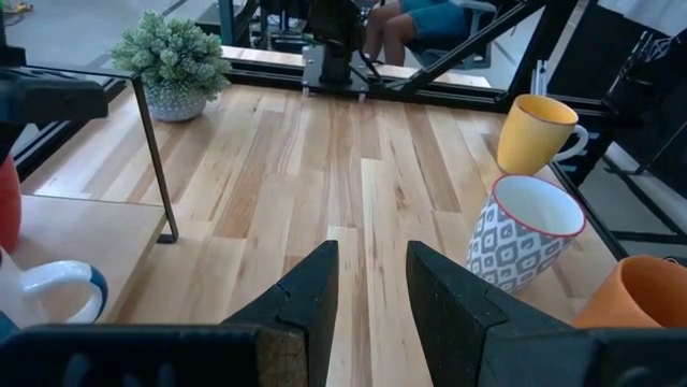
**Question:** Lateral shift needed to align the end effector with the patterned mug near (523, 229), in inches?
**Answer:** 5.6 in to the right

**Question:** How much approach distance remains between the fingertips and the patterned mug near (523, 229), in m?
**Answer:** 0.175 m

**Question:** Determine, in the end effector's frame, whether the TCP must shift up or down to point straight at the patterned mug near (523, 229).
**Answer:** down

